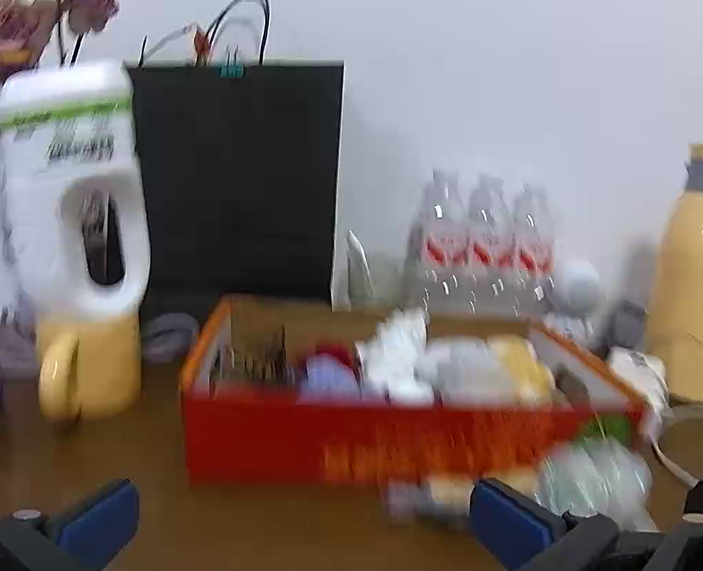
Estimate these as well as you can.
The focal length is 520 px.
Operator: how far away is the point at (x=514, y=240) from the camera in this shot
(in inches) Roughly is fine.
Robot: 25 in.
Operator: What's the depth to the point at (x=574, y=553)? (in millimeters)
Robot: The depth is 77 mm.
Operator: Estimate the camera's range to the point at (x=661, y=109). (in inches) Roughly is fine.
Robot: That's 26 in.
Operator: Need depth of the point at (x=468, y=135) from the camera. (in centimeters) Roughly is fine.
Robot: 65 cm from the camera.
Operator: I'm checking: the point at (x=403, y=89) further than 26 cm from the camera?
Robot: Yes.
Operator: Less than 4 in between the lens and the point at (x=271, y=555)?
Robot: No.
